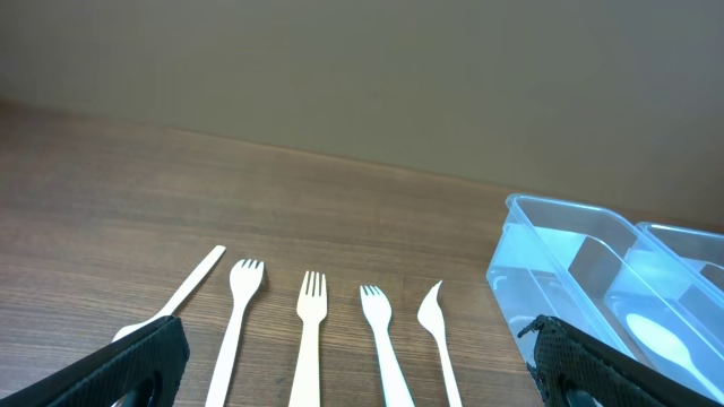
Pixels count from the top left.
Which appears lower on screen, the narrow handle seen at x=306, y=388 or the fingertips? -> the narrow handle seen at x=306, y=388
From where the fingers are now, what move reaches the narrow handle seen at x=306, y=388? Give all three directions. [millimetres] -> 39 mm to the left, 158 mm down, 104 mm forward
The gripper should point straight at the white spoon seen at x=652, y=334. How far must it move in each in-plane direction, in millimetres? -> 278 mm to the right, 193 mm down
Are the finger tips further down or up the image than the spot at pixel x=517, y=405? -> up
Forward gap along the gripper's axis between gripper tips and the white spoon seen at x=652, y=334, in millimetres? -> about 189 mm
